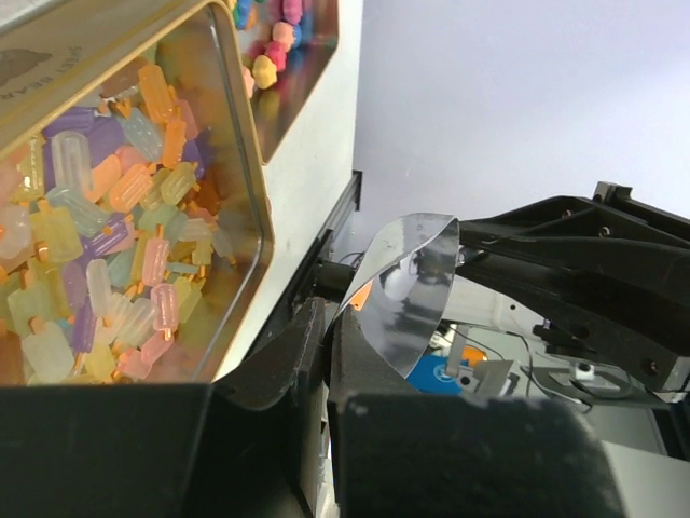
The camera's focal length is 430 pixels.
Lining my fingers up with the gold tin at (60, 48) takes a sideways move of 9 cm left.
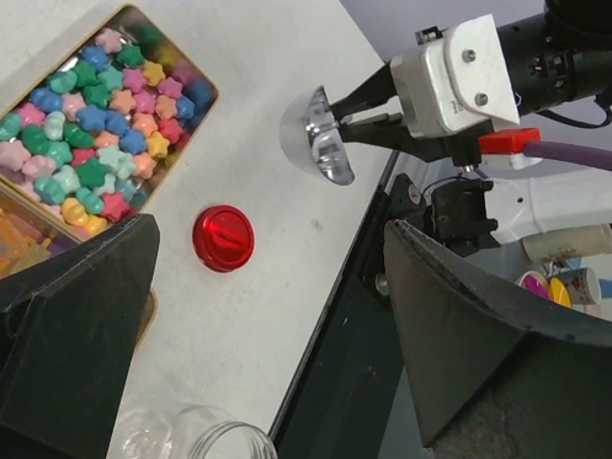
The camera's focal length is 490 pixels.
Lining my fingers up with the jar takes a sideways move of 10 cm left.
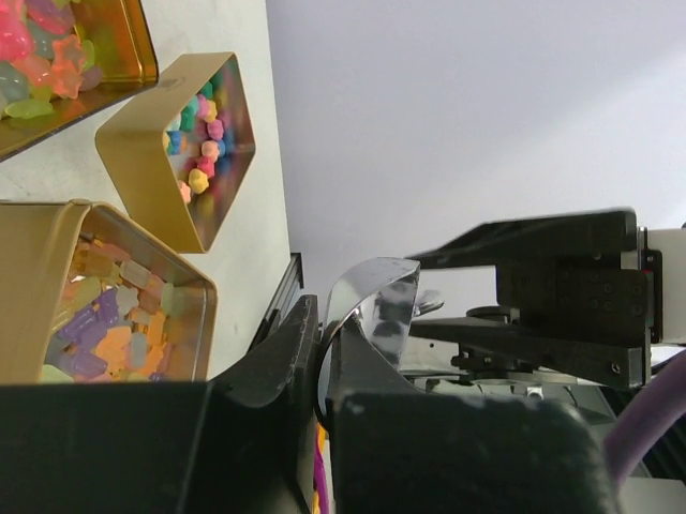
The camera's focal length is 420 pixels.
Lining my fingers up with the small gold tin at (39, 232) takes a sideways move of 14 cm left.
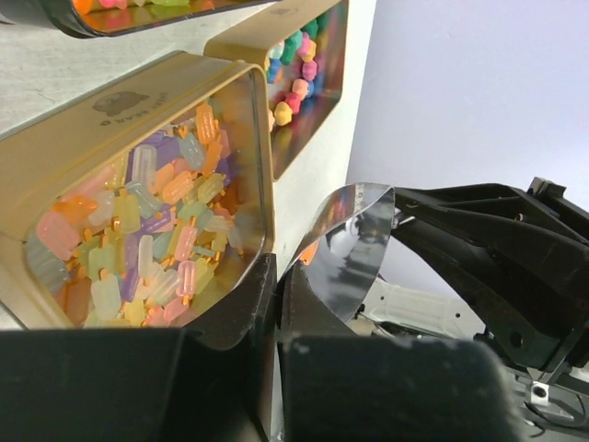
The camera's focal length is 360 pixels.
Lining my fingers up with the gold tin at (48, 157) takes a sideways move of 9 cm left.
